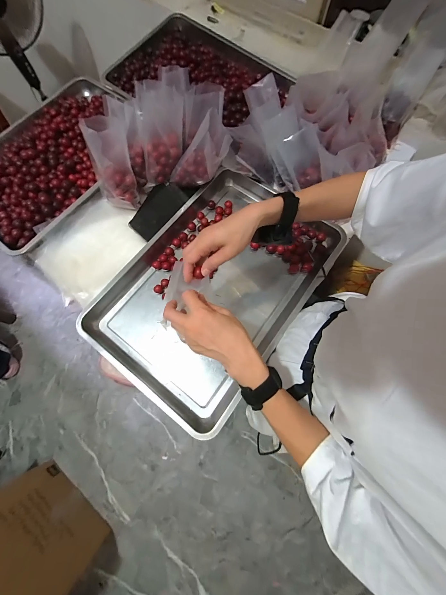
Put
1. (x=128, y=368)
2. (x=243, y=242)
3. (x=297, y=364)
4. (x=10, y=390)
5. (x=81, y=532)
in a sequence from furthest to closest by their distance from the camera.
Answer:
(x=10, y=390), (x=81, y=532), (x=128, y=368), (x=297, y=364), (x=243, y=242)

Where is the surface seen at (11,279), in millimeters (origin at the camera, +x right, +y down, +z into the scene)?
(-1413, -122, 1559)

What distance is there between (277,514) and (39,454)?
121.1 cm

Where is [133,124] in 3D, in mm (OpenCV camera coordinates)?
(-223, -429, 579)

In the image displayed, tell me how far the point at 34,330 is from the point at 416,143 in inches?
79.13

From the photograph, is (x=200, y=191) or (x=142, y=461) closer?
(x=200, y=191)

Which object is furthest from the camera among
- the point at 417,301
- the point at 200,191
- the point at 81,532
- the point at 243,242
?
the point at 81,532

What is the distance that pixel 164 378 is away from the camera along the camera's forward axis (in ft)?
1.810

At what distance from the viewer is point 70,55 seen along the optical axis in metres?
1.456

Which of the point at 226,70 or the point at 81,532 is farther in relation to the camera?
the point at 81,532

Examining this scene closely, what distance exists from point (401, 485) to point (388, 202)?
326mm

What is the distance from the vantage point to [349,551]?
247 millimetres

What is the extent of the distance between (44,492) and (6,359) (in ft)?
2.348

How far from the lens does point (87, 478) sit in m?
1.215

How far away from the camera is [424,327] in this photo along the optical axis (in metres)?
0.211

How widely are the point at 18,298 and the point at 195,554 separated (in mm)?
1710

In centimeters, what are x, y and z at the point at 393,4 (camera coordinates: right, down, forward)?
(48.1, -83.2, 68.0)

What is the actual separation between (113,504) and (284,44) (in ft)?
6.824

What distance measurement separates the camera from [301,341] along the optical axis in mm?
468

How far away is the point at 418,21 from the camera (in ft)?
2.086

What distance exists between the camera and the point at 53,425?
4.170 feet

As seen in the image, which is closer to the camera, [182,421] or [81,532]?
[182,421]

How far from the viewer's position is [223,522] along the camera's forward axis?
119.4 cm
